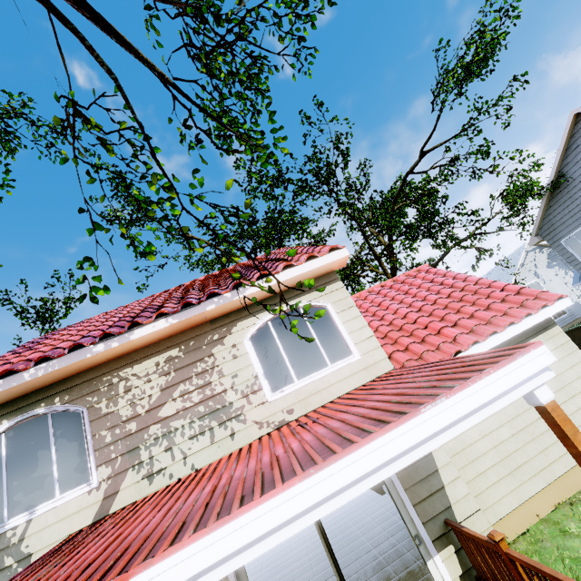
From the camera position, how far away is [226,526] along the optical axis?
2.03m

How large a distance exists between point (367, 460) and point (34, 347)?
781 centimetres

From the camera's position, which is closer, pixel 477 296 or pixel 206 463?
pixel 206 463

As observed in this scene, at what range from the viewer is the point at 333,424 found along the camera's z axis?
348 cm

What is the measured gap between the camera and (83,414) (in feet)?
17.0

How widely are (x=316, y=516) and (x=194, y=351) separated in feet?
13.8

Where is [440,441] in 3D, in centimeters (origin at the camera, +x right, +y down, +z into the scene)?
(124, 125, 240)

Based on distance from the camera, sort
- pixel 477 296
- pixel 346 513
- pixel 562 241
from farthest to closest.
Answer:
pixel 562 241 → pixel 346 513 → pixel 477 296

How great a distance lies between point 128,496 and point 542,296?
1004cm

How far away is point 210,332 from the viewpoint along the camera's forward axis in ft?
19.5

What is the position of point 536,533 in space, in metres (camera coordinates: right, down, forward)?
(4.54, 4.49, 5.37)

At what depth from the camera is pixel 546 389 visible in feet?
9.03

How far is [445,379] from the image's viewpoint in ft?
9.96

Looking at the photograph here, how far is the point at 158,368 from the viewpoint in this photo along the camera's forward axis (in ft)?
18.4

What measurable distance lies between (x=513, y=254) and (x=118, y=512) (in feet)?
140

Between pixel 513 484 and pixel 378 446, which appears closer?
pixel 378 446

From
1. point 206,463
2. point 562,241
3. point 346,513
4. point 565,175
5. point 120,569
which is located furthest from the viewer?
point 562,241

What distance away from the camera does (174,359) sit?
568 cm

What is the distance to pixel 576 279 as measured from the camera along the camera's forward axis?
1842 centimetres

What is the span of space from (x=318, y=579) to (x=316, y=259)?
7448 millimetres

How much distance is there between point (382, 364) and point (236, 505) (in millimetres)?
4244

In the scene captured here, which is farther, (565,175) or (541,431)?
(565,175)

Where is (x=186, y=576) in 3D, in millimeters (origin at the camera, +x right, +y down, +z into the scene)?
(-682, 1873, 1905)
